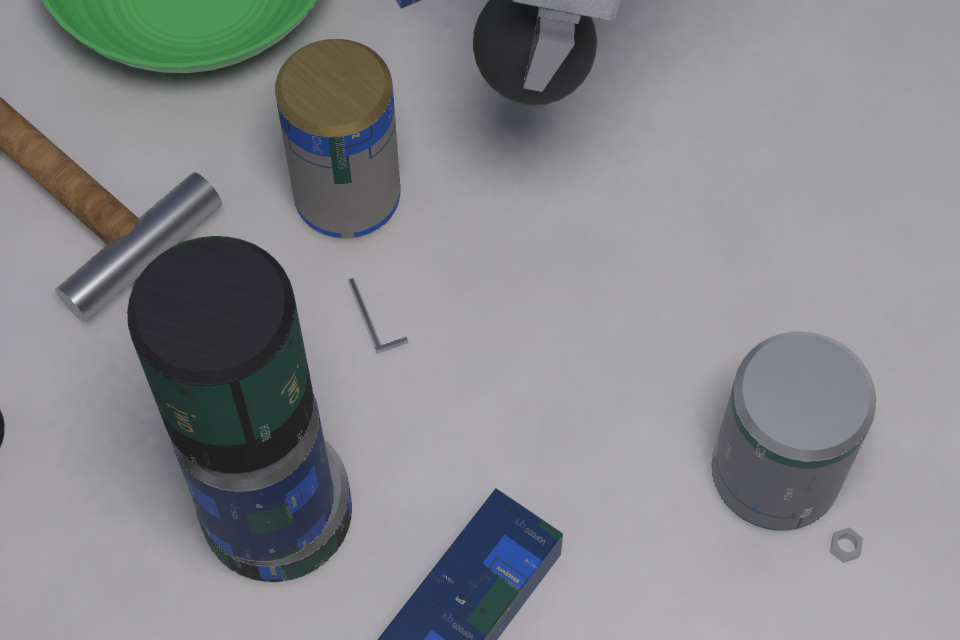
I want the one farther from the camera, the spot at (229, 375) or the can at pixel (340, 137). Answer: the can at pixel (340, 137)
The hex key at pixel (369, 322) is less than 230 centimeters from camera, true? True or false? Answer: true
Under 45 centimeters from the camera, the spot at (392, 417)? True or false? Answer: false
